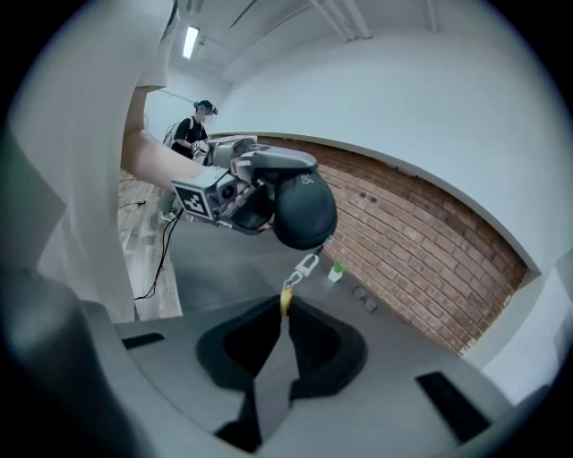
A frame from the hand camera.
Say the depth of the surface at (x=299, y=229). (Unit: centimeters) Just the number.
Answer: 15.8
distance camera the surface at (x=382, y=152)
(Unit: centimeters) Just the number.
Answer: 55.2
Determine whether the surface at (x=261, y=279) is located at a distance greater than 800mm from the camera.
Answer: No.
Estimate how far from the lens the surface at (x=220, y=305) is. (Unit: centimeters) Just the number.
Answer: 26.7
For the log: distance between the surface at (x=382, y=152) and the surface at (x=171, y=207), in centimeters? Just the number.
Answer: 229.8
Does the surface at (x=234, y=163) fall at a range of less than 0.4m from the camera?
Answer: Yes.
